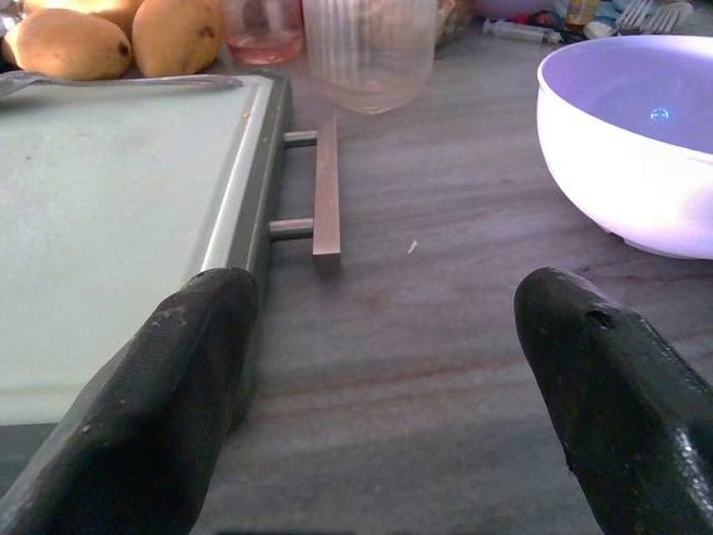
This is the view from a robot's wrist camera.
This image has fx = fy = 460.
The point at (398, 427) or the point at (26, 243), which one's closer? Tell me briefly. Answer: The point at (398, 427), it seems.
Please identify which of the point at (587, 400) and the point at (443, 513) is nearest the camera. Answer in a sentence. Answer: The point at (587, 400) is closer to the camera.
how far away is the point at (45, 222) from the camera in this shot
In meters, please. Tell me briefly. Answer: Around 0.181 meters.
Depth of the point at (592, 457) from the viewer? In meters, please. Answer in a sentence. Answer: It's 0.070 meters away.
